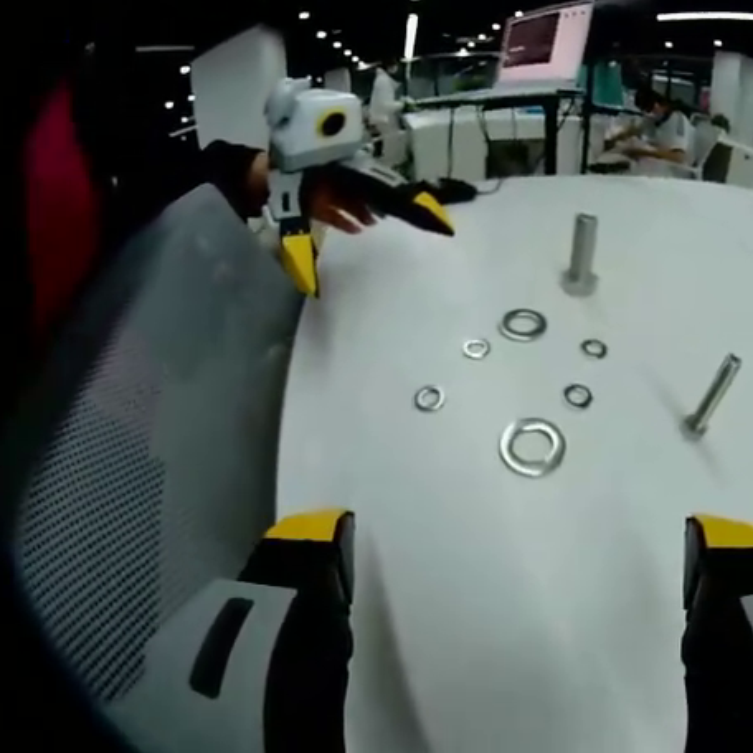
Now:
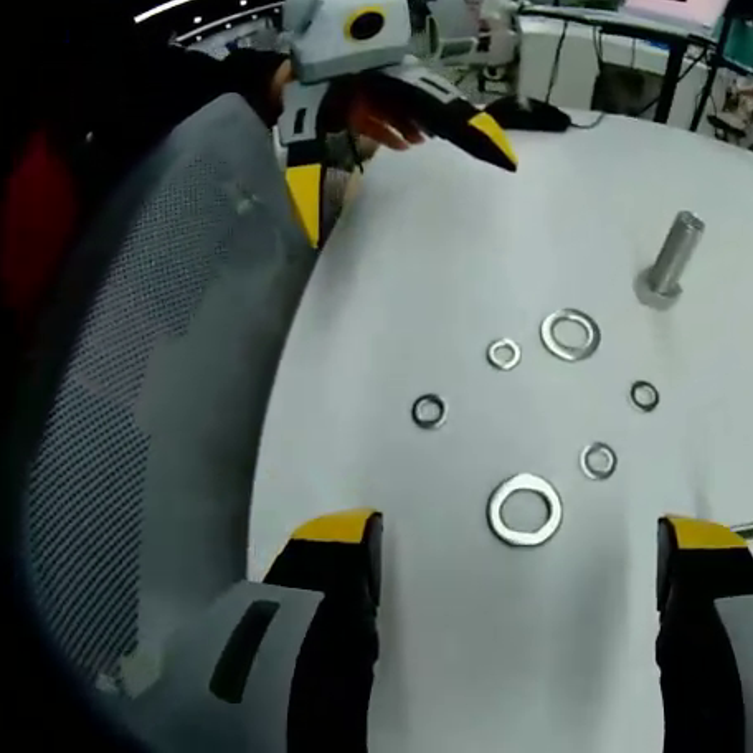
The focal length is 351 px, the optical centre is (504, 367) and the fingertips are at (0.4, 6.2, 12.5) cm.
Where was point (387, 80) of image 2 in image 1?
[346, 171]
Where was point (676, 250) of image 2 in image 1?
[583, 247]
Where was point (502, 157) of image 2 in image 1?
[443, 225]
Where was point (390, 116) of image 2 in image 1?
[346, 203]
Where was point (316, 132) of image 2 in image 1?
[300, 211]
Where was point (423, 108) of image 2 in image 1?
[376, 193]
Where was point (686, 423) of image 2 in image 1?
[636, 359]
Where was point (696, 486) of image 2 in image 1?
[669, 402]
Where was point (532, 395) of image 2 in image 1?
[506, 369]
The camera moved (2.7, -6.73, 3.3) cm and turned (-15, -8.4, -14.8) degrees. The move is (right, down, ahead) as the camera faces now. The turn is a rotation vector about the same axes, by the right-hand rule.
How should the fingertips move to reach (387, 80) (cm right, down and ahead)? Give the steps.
In image 1: (346, 171)
Lens distortion: too large to triangulate
Depth ~ 15.7 cm
Right of the camera ~ -7.4 cm
Down from the camera ~ -18.3 cm
Offset = (right, down, depth) - fingertips = (-7.4, -18.3, 15.7) - (0.4, 6.2, 12.5) = (-7.8, -24.5, 3.2) cm
Between the fingers? no
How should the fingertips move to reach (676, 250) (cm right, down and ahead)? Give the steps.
In image 1: (583, 247)
Lens distortion: large, but it mostly cancels out here
With the camera's turn undone = (583, 247) rotated by (15, 8.4, 14.8) degrees = (701, 160)
Parallax in y = 160 - 250 = -90 px
Pixels from centre = 160 - 367 = -207 px
Depth = (focal length * move down - pixels from centre * move ahead) / parallax = (351 * (-6.73) - (-207) * 3.3) / (-90) = (-2362.23 - (-683.1)) / (-90) = -1679.13 / (-90) = 18.7 cm
Right of the camera ~ 10.4 cm
Down from the camera ~ -7.2 cm
Offset = (right, down, depth) - fingertips = (10.4, -7.2, 18.7) - (0.4, 6.2, 12.5) = (10.0, -13.4, 6.2) cm
Between the fingers? no
